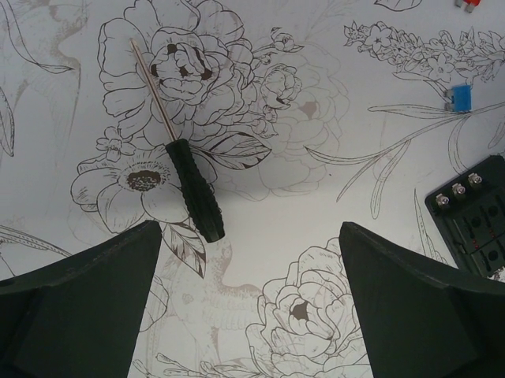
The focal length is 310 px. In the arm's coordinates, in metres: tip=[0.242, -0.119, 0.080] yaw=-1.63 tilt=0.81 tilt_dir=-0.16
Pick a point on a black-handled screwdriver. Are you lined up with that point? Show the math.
Black-handled screwdriver: at (203, 210)
Spot straight below the gripper: (233, 206)
Error right in the picture ≈ -0.020 m
Error up in the picture ≈ -0.001 m
Picture right, in the arm's axes = (cos(yaw), sin(yaw)) = (cos(-1.63), sin(-1.63)) = (-0.059, -0.998)
Picture up, in the arm's axes = (-sin(yaw), cos(yaw)) = (0.998, -0.059)
Move = error right × picture right + error up × picture up = -0.020 × (-0.059, -0.998) + (-0.001) × (0.998, -0.059) = (0.000, 0.020) m
Goal = tip + move = (0.242, -0.119) + (0.000, 0.020) = (0.242, -0.099) m
Length of the move = √(0.000² + 0.020²) = 0.02000 m
Lined up (within 0.02 m)? 0.02000 ≥ 0.02, so no
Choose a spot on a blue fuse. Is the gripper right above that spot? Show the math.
Blue fuse: at (460, 94)
Spot straight below the gripper: (233, 206)
Error right in the picture ≈ 0.173 m
Error up in the picture ≈ 0.083 m
Picture right, in the arm's axes = (cos(yaw), sin(yaw)) = (cos(-1.63), sin(-1.63)) = (-0.059, -0.998)
Picture up, in the arm's axes = (-sin(yaw), cos(yaw)) = (0.998, -0.059)
Move = error right × picture right + error up × picture up = 0.173 × (-0.059, -0.998) + 0.083 × (0.998, -0.059) = (0.073, -0.178) m
Goal = tip + move = (0.242, -0.119) + (0.073, -0.178) = (0.315, -0.297) m
Length of the move = √(0.073² + (-0.178)²) = 0.192 m
Lined up (within 0.02 m)? 0.192 ≥ 0.02, so no
